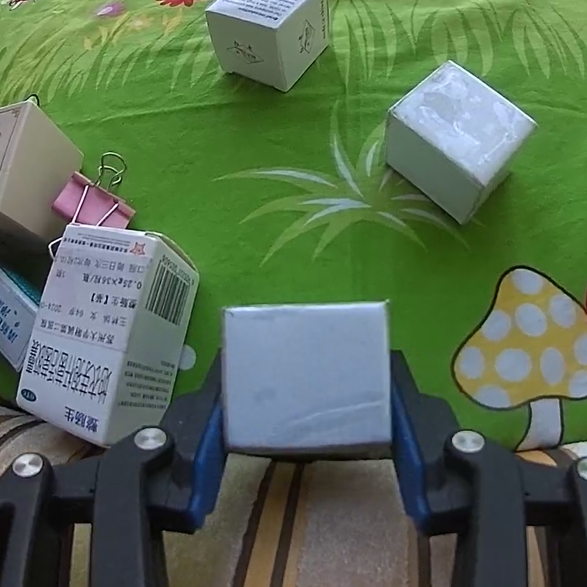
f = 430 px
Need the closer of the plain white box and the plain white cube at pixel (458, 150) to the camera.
I'd say the plain white box.
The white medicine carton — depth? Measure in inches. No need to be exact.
Estimated at 5 inches.
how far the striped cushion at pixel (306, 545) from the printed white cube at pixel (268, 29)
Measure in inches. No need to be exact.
My estimate is 7 inches.
